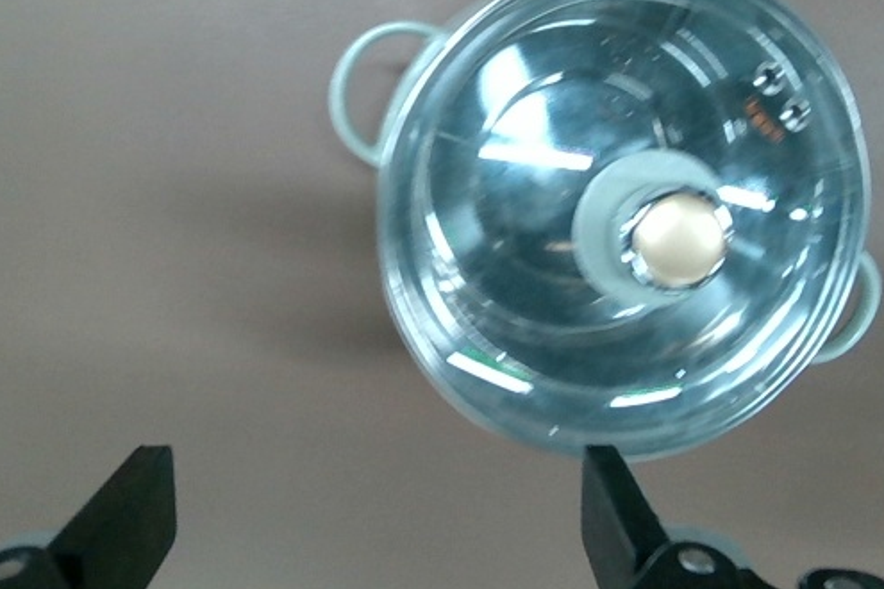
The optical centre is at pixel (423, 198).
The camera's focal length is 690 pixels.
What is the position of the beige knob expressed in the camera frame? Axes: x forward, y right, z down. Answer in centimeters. 27.2, 10.2, 1.3
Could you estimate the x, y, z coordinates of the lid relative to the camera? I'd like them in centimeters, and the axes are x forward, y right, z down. 28.8, 8.4, -0.5
